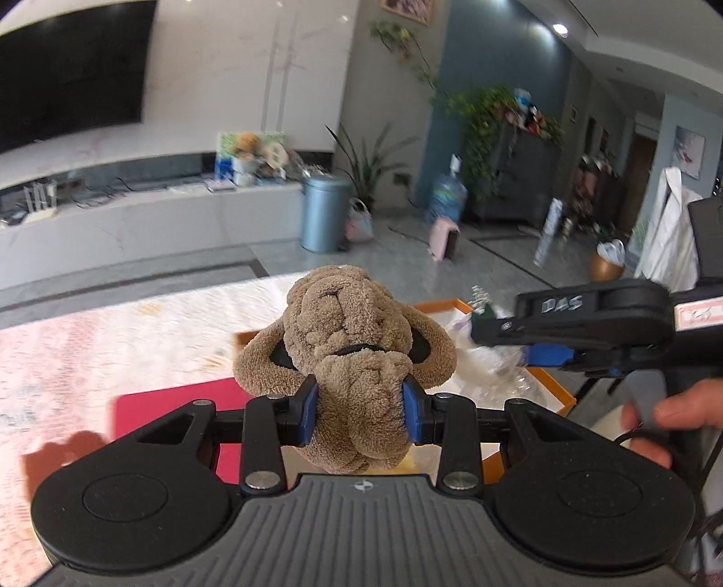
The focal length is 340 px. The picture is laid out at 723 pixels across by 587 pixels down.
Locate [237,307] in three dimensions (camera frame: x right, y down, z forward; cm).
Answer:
(-20.5, 1.1, 53.1)

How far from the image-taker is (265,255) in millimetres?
1667

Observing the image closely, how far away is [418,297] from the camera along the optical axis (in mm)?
1563

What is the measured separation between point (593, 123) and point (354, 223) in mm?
4001

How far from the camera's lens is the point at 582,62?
2711mm

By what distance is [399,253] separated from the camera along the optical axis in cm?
197.8

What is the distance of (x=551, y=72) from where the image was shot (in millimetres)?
2527

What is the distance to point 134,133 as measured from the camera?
1278 millimetres

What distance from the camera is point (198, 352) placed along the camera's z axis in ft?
1.38

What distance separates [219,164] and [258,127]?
302 mm

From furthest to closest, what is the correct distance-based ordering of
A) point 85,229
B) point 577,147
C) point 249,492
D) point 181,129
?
point 577,147 → point 181,129 → point 85,229 → point 249,492

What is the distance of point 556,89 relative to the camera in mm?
2697

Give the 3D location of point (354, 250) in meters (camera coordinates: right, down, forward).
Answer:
(-0.046, -0.281, 1.890)

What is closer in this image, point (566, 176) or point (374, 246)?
point (374, 246)

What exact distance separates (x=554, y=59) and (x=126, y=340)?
4.04m

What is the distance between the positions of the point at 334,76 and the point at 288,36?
15.45 inches

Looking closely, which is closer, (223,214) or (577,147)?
(223,214)

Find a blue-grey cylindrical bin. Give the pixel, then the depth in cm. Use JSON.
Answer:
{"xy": [323, 212], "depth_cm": 168.4}

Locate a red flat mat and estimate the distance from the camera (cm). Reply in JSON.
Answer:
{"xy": [160, 402], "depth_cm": 21.2}
